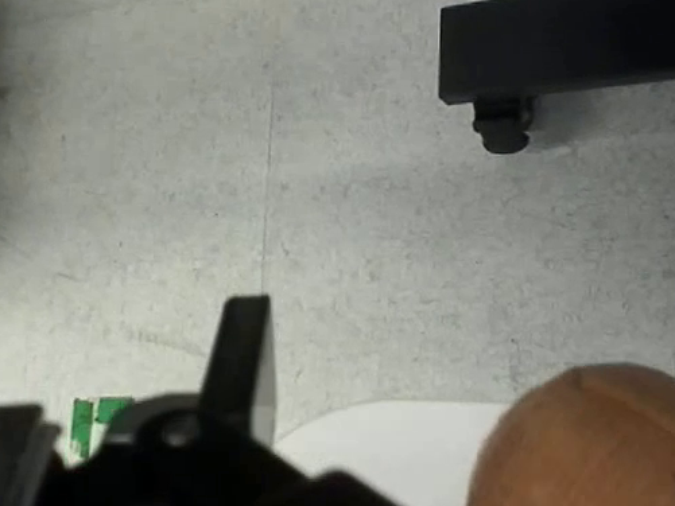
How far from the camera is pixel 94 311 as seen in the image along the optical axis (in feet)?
3.150

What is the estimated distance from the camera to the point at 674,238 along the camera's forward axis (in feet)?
2.342

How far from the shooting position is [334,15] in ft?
2.906

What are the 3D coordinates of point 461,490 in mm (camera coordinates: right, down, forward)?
(36, 68, 285)

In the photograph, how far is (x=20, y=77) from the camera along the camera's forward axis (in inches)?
41.85

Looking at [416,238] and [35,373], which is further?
[35,373]

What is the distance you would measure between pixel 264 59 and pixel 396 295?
0.265 meters

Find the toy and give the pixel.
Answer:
(654, 483)

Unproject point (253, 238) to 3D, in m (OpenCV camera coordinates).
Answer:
(-0.075, -0.013, 0.889)

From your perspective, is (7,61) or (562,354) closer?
(562,354)

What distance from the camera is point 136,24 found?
0.996 meters

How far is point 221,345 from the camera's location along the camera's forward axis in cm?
13.8

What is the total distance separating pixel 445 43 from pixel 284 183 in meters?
0.214

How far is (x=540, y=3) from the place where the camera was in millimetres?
711

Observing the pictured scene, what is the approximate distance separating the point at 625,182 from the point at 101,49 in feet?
1.831

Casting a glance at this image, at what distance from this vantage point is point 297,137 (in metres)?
0.884

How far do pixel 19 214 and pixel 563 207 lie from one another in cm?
57.1

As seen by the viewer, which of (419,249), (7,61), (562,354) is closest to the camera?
(562,354)
